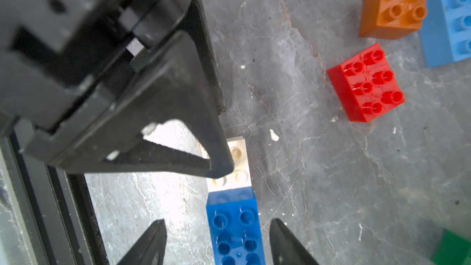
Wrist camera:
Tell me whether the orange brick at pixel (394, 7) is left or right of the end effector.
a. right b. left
a
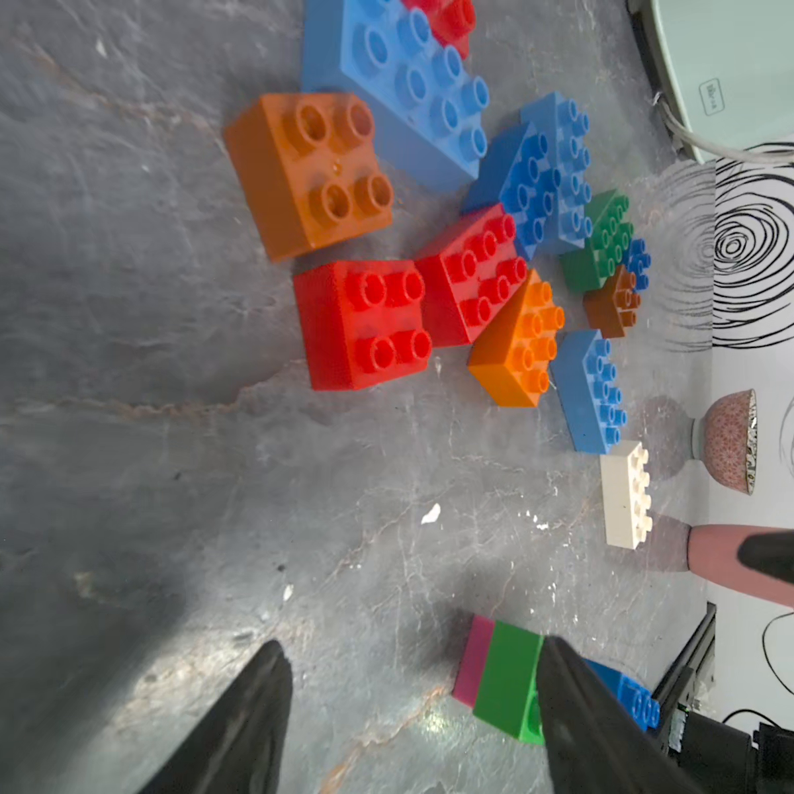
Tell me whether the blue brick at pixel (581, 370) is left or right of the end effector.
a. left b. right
b
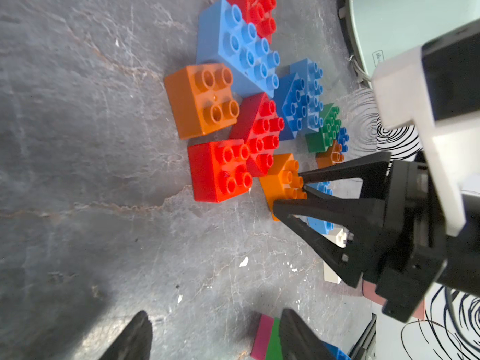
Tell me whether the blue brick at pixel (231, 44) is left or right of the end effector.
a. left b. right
b
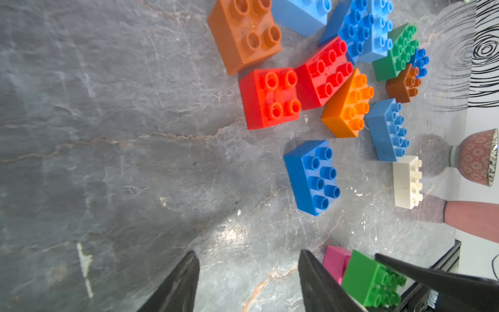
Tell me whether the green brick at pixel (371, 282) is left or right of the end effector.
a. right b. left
a
